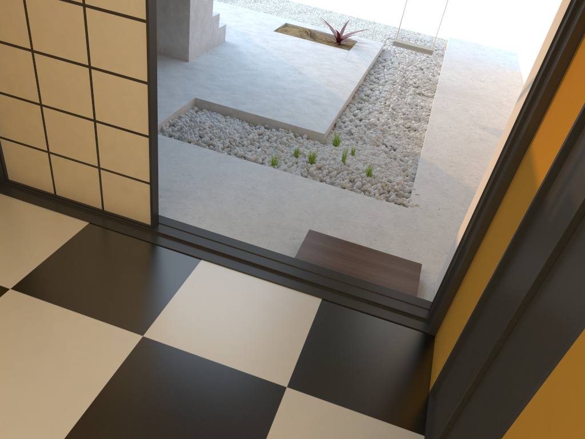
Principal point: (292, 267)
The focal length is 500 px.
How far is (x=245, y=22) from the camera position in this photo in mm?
6561

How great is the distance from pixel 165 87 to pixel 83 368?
3207mm

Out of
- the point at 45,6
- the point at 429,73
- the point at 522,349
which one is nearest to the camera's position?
the point at 522,349

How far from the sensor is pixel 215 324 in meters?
2.31

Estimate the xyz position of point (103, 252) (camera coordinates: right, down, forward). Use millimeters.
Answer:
(-960, -72, 2563)

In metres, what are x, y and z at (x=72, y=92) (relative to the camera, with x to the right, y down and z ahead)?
(-1.05, -0.84, 2.41)

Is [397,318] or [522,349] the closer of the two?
[522,349]

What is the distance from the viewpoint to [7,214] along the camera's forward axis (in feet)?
8.79

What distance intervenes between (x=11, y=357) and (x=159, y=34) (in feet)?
13.3

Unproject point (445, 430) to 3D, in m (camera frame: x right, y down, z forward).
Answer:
(0.54, 0.57, 1.77)

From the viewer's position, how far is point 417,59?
676 cm

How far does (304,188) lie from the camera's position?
11.9 ft

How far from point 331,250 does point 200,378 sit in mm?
1199

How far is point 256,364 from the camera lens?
2168mm

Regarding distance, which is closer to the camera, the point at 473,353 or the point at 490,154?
the point at 473,353

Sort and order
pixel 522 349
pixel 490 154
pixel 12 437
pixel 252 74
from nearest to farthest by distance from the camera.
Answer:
pixel 522 349 → pixel 12 437 → pixel 490 154 → pixel 252 74

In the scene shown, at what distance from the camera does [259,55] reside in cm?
560

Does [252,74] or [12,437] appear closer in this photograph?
[12,437]

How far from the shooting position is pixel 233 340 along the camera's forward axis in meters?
2.25

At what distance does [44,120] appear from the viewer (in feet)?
8.40

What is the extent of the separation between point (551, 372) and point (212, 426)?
4.13 feet

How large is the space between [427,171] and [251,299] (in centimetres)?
236

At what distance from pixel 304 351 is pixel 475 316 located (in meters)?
0.76
